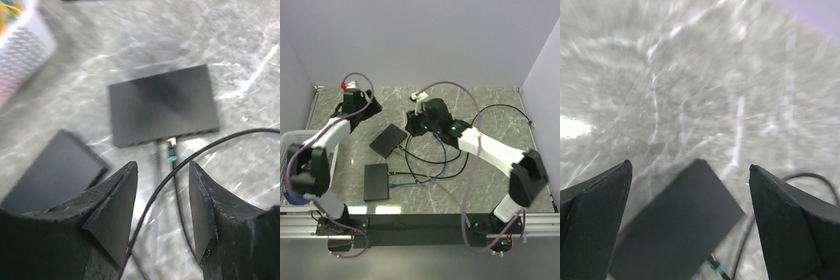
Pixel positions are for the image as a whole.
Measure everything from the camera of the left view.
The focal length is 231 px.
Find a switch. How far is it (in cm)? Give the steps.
Pixel: (163, 105)
Edge pixels: (110, 118), (214, 97)
Apparent size = √((214 - 110)² + (118 - 97)²) = 106 px
Actual size ≈ 15.8 cm
Distance = focal length · actual size / apparent size = 231 · 15.8 / 106 = 34.4 cm
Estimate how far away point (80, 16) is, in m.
0.43
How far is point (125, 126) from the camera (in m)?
0.34
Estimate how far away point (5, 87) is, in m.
0.39
